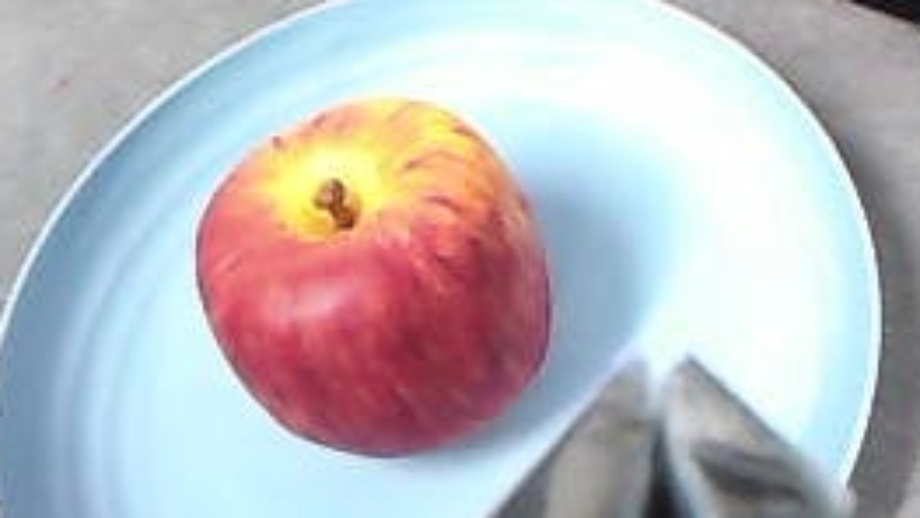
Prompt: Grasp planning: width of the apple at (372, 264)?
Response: 0.065 m or so.

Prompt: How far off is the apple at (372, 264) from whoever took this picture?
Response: 0.302 m, roughly.

